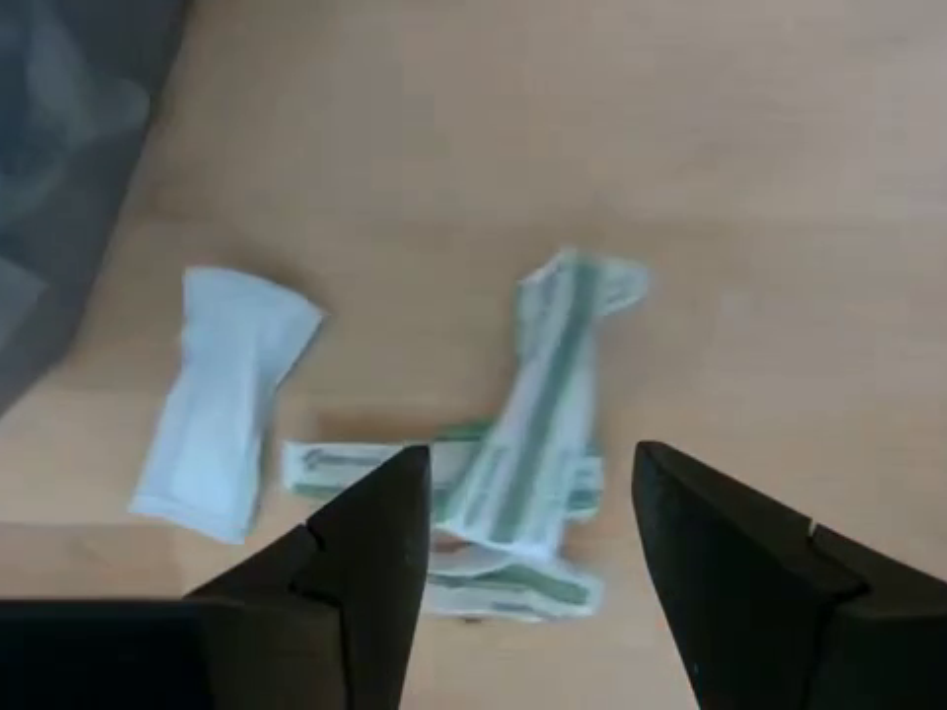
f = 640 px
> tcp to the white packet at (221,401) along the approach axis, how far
6.4 cm
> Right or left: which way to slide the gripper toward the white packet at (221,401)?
left
